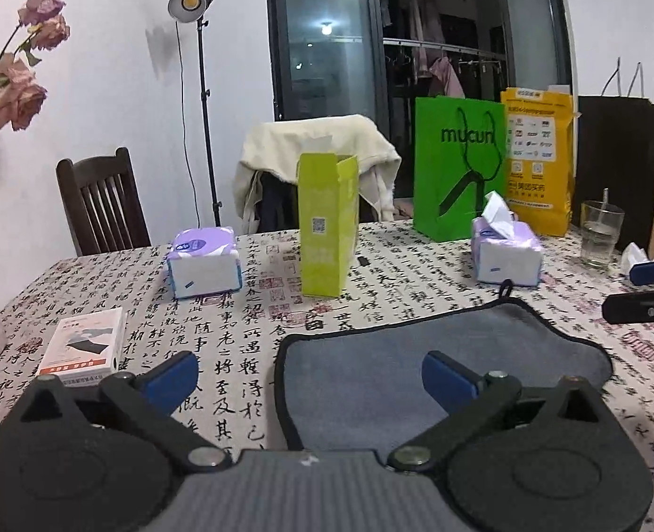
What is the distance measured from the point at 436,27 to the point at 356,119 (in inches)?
93.80

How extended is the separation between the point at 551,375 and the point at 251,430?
0.269 metres

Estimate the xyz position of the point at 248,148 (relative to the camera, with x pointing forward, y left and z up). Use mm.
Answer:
(1318, 308, 467)

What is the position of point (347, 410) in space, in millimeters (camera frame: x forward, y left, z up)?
(268, -17, -116)

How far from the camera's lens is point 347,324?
399mm

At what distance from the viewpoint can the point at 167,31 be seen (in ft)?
4.563

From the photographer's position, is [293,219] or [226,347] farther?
[293,219]

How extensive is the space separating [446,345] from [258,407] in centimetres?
19.1

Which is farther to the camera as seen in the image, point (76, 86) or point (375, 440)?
point (76, 86)

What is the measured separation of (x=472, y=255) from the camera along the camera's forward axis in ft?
1.752

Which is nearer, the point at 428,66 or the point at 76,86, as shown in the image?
the point at 76,86

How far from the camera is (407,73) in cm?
282.9

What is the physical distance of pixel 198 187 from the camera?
171.4 cm

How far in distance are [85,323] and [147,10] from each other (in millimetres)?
1622

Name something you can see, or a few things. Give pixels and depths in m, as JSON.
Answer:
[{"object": "grey towel", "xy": [384, 378], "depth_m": 0.298}, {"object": "closed tissue pack", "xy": [205, 264], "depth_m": 0.458}, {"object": "bench", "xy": [242, 330], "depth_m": 0.392}, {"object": "lime-green carton", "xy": [327, 227], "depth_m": 0.424}, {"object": "small white box", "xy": [82, 344], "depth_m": 0.317}]

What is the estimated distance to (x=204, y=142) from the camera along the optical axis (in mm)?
1652

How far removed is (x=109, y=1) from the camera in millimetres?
814

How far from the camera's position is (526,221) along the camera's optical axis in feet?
2.237
